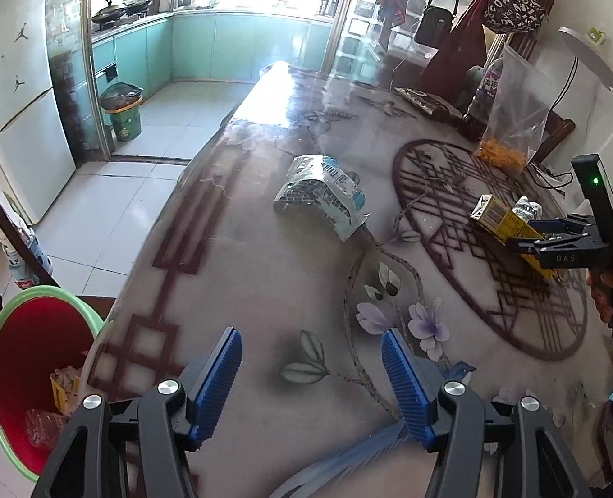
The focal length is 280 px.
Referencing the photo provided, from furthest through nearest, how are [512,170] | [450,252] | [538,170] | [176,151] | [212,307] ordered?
[176,151] > [538,170] > [512,170] > [450,252] > [212,307]

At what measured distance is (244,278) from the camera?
8.32 inches

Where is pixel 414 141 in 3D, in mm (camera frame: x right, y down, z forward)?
(185, -187, 427)

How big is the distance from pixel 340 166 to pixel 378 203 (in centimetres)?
6.8

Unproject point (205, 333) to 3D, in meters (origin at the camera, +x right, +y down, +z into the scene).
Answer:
(-0.071, 0.059, 0.179)

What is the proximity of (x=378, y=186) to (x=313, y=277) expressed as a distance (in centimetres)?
15.7

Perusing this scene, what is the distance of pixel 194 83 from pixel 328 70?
1.889m

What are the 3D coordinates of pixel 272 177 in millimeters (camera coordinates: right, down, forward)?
(-36, -77, 291)

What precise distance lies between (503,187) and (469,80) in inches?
30.91

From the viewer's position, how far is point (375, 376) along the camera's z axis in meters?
0.182

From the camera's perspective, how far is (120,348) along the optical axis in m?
0.157

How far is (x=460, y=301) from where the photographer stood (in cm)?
23.8

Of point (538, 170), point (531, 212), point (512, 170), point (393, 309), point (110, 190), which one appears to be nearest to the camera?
point (393, 309)

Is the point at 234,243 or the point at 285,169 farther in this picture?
the point at 285,169

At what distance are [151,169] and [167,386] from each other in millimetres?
1597

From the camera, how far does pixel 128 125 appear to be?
1412 mm

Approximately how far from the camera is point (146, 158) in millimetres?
1396

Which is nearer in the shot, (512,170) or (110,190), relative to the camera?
(512,170)

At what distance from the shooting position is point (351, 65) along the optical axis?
96.3 centimetres

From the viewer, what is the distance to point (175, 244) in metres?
0.218

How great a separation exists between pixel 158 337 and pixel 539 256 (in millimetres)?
345

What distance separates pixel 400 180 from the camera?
0.337 metres

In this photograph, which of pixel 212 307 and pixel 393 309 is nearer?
pixel 212 307
